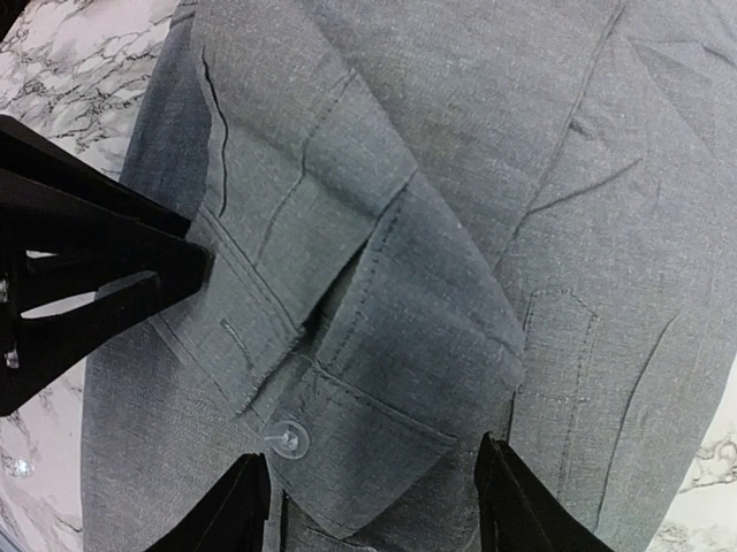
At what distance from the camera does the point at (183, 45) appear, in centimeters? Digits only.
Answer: 14.2
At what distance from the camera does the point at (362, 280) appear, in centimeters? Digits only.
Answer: 10.1
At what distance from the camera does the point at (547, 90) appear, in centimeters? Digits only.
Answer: 11.1
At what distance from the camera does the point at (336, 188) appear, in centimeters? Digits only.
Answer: 10.1
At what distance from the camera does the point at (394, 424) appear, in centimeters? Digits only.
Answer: 10.0
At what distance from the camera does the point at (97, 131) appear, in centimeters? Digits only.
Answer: 15.6
